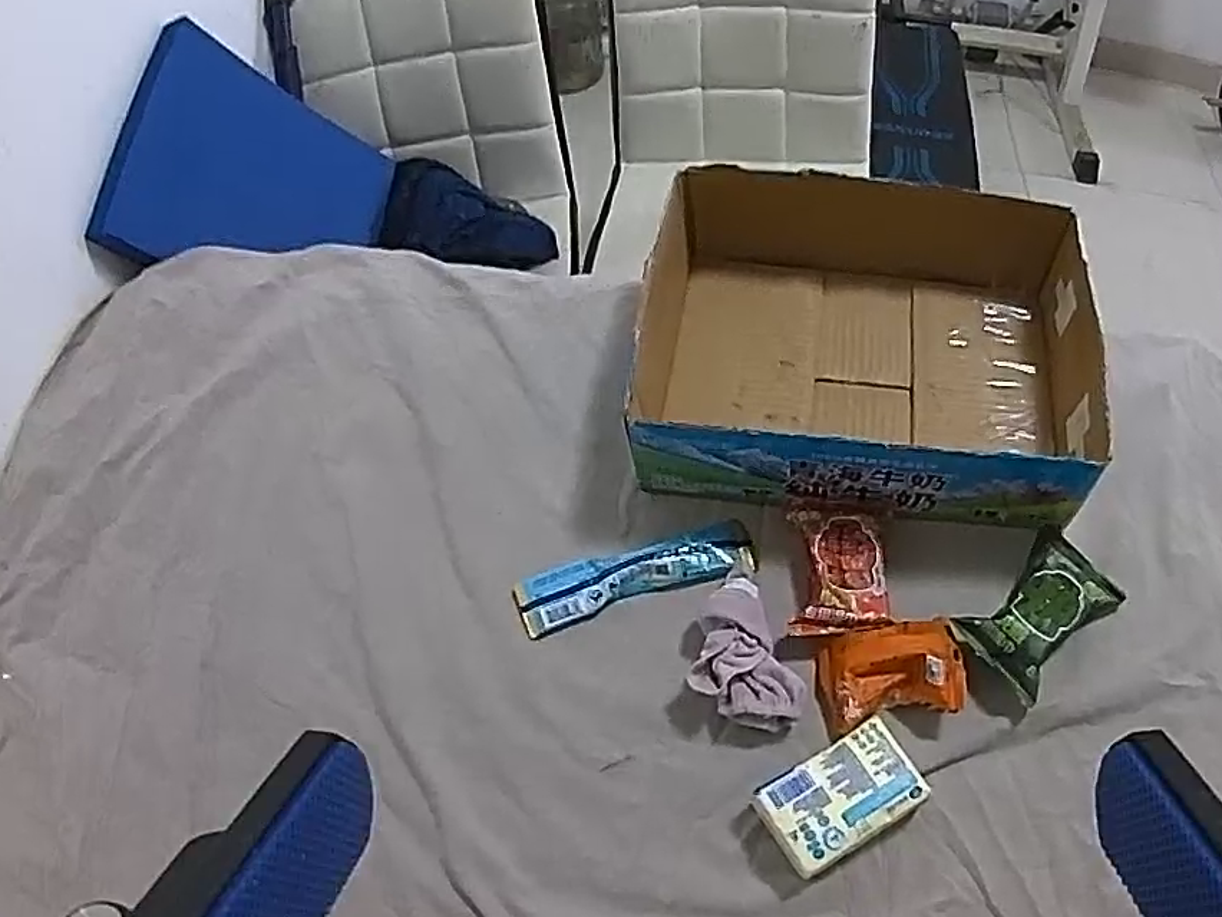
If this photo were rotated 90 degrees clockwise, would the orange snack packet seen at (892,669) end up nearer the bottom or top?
bottom
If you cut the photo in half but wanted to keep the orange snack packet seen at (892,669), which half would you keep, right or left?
right
